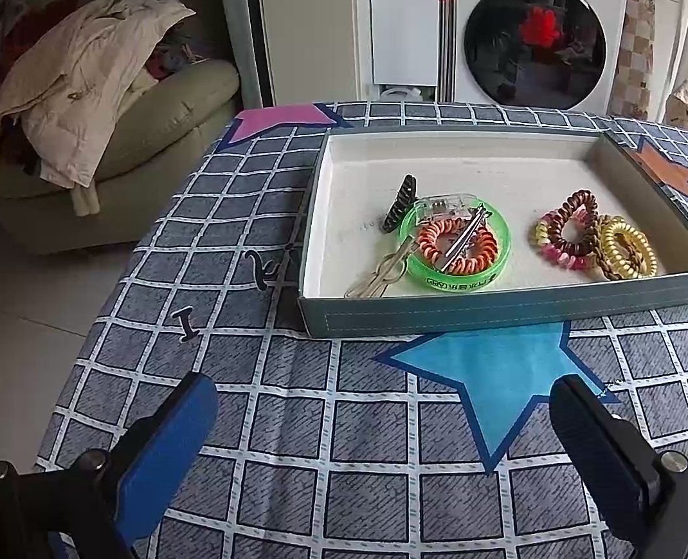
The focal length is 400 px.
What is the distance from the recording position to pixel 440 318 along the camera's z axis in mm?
216

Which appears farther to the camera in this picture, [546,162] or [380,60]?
[380,60]

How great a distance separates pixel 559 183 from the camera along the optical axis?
0.322 meters

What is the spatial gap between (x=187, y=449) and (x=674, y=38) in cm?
180.6

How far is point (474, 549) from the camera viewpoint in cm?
14.0

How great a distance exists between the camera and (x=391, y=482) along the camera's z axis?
0.169m

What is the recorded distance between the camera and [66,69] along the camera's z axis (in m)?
0.729

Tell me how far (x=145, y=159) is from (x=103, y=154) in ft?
0.400

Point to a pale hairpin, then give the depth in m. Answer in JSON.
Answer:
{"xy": [377, 278], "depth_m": 0.245}

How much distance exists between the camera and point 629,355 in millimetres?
194

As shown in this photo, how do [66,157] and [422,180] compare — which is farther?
[66,157]

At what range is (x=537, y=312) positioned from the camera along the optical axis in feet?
0.695

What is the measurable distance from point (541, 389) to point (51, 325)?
4.406 ft

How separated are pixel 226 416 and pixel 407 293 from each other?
0.434 feet

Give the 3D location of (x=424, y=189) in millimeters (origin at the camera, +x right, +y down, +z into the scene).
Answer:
(68, -77, 328)

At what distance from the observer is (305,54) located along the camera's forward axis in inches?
38.07

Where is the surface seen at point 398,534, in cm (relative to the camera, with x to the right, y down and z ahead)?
(2.2, 11.5, 15.0)

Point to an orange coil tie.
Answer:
[475,264]

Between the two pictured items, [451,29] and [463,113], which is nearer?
[463,113]
